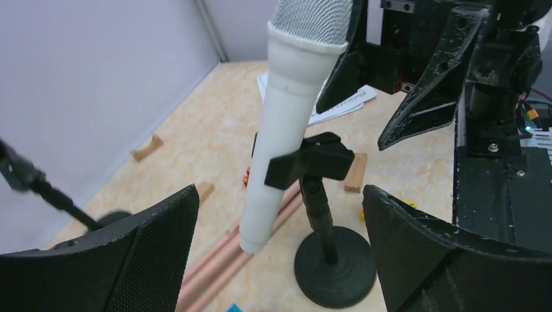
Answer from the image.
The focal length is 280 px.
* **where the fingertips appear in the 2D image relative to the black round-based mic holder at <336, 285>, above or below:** Above.
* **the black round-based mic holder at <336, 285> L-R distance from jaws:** 69 mm right.
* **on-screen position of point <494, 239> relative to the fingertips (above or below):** Below.
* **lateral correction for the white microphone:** Right.
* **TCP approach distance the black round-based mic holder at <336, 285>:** 20 mm.
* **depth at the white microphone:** 152 mm.
